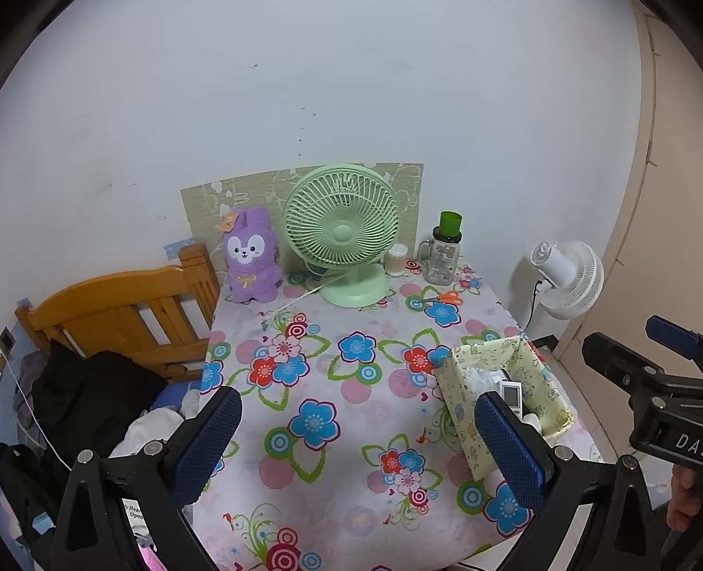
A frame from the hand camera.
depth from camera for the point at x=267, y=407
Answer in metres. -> About 0.439 m.
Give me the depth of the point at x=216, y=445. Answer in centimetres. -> Estimated at 8.4 cm.
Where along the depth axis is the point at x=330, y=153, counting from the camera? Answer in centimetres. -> I'd estimate 59.6 cm.
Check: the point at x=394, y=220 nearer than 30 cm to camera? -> nope
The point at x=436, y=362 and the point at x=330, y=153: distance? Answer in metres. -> The distance is about 0.509 m.
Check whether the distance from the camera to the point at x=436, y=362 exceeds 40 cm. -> yep
